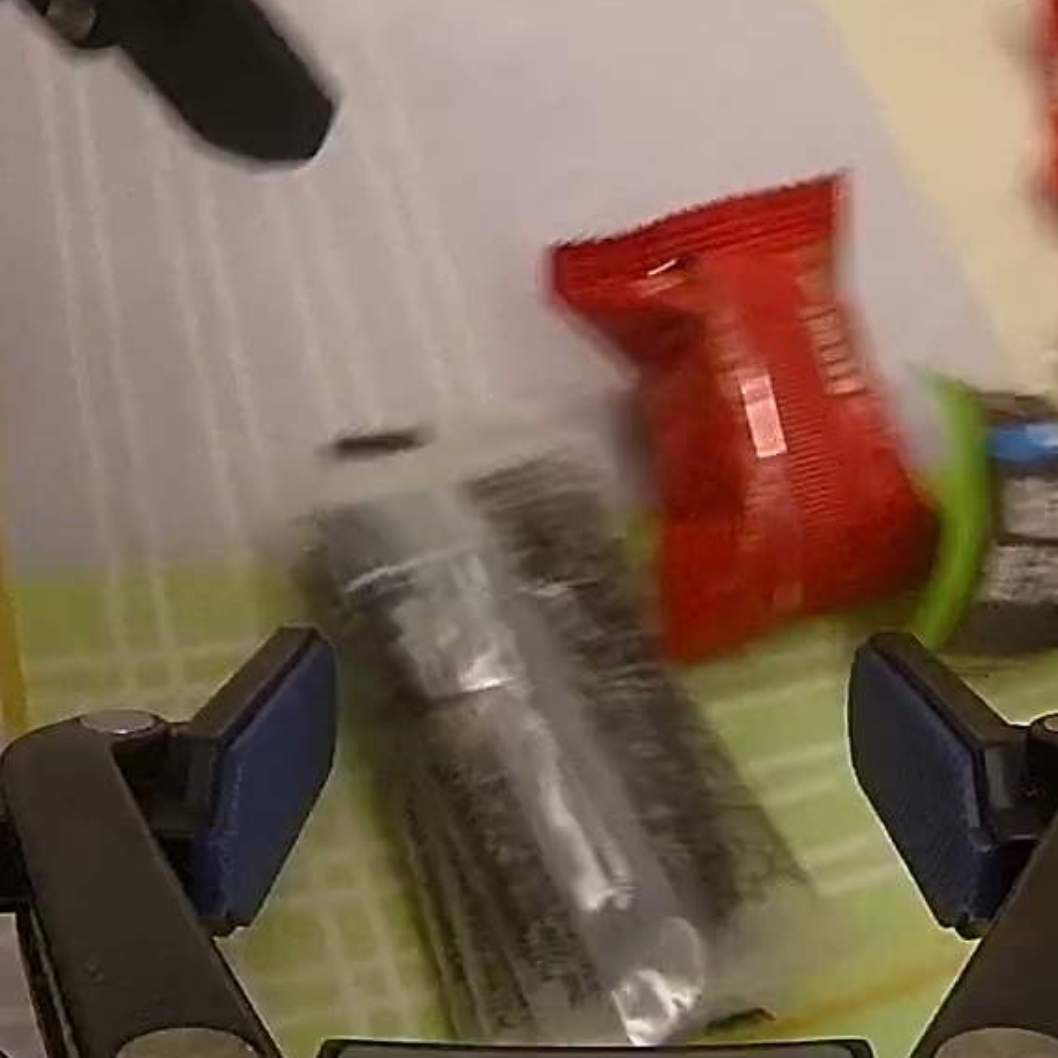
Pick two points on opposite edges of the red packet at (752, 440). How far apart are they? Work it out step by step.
Actual span ~ 5.8 cm
Endpoints: (690, 212), (801, 616)
Span in pixels = sqrt((801 - 690)**2 + (616 - 212)**2) = 419 px
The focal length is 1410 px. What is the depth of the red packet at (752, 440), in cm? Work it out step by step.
Depth = focal length * actual span / span in pixels = 1410 * 5.8 / 419 = 19.5 cm
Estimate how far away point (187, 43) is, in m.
0.140
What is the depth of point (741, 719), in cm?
18.4
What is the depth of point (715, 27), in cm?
26.6
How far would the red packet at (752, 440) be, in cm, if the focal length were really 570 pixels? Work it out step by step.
Depth = focal length * actual span / span in pixels = 570 * 5.8 / 419 = 7.9 cm
